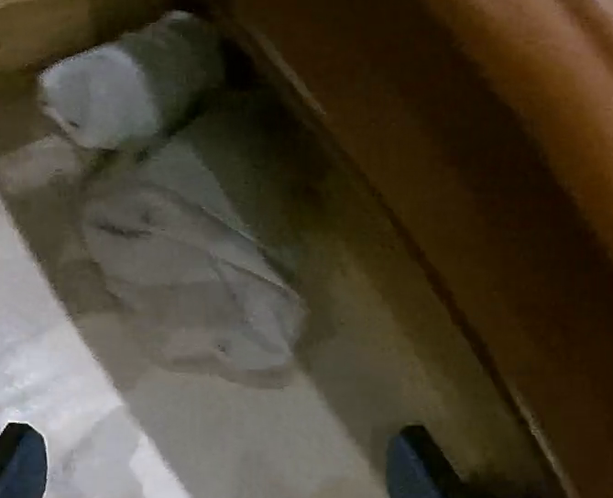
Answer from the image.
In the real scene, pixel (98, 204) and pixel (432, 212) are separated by 16 centimeters, point to point.
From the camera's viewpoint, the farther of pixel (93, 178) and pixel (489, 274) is pixel (93, 178).
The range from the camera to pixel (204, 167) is 24 centimeters.
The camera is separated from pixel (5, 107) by 25 centimeters.
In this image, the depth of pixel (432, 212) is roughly 15 centimeters.
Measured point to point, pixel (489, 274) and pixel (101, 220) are 17 centimeters apart.
